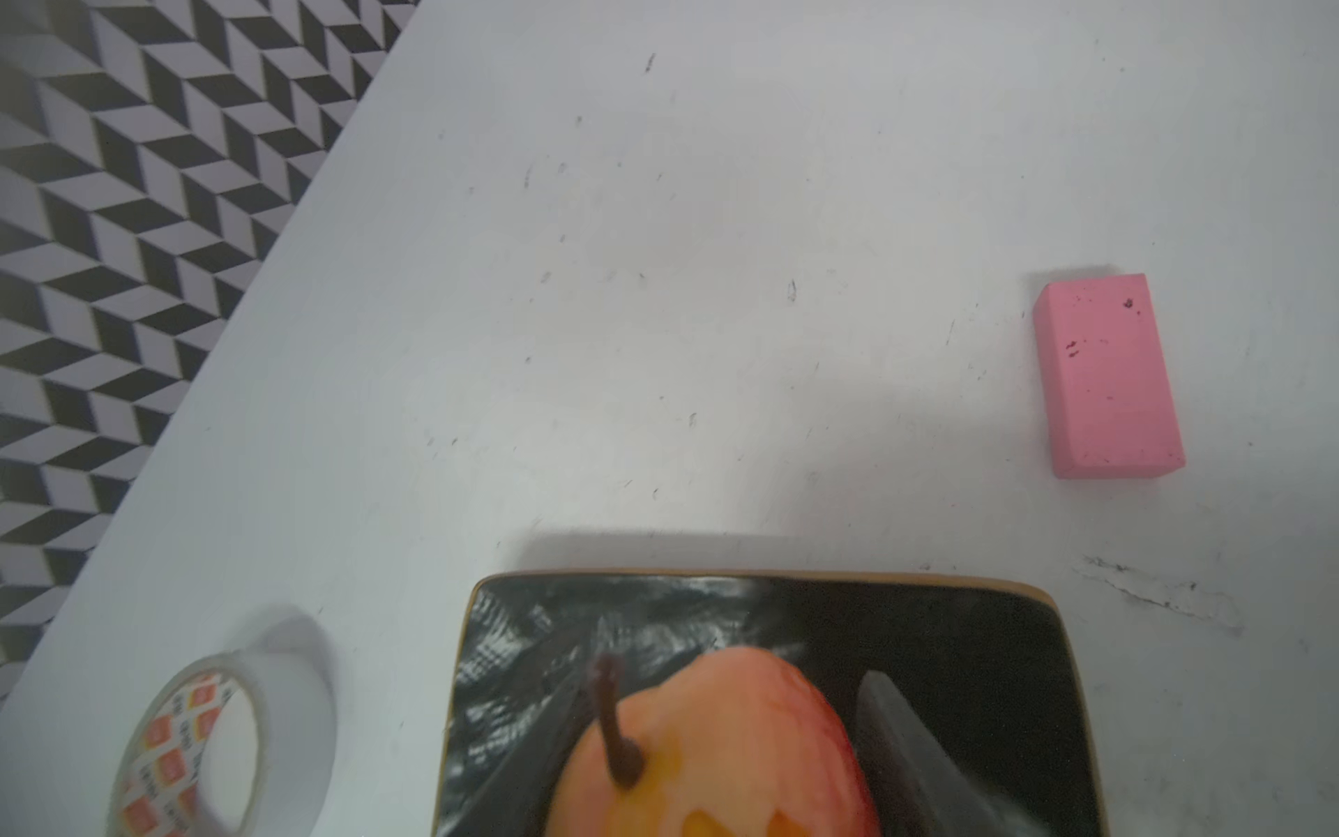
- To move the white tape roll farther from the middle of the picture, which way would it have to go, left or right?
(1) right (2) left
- 2
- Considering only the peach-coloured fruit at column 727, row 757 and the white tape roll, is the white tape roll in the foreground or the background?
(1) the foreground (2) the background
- 2
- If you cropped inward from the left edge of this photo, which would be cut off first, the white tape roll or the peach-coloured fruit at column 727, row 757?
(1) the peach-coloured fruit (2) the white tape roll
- 2
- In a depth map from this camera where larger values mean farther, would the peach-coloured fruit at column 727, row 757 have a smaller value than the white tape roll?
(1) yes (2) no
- 1
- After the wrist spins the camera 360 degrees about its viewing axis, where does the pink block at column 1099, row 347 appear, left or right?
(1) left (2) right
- 2
